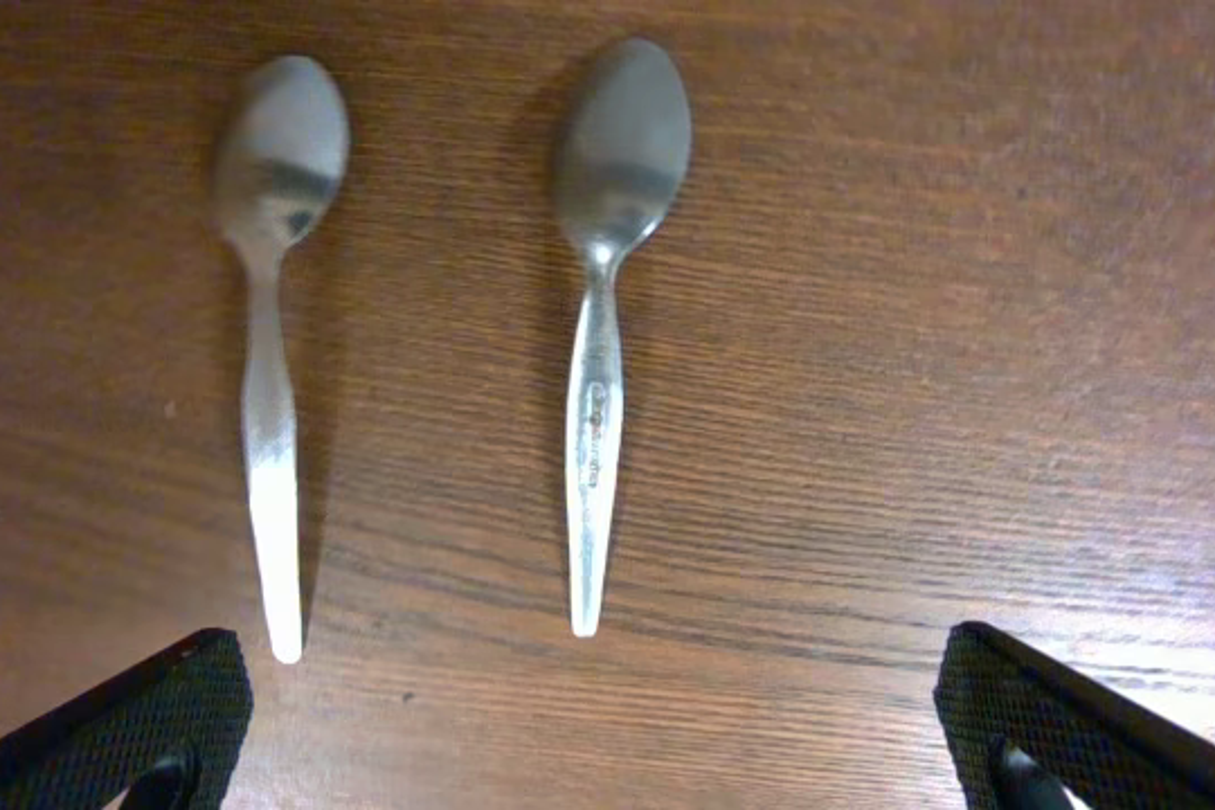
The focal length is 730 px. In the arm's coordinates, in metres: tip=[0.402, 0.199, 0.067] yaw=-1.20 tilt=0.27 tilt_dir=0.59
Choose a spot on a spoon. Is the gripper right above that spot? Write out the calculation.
Spoon: at (624, 149)
Going straight down, the gripper lands at: (611, 495)
Gap right in the image: about 0.001 m
Gap up in the image: about 0.075 m
Image right, in the arm's axes = (cos(yaw), sin(yaw)) = (cos(-1.20), sin(-1.20)) = (0.362, -0.932)
Image up, in the arm's axes = (-sin(yaw), cos(yaw)) = (0.932, 0.362)
Move = gap right * image right + gap up * image up = 0.001 * (0.362, -0.932) + 0.075 * (0.932, 0.362) = (0.070, 0.026) m
Target = tip + move = (0.402, 0.199) + (0.070, 0.026) = (0.472, 0.225) m
Length of the move = sqrt(0.070^2 + 0.026^2) = 0.075 m
Lined up (within 0.02 m)? 0.075 >= 0.02, so no
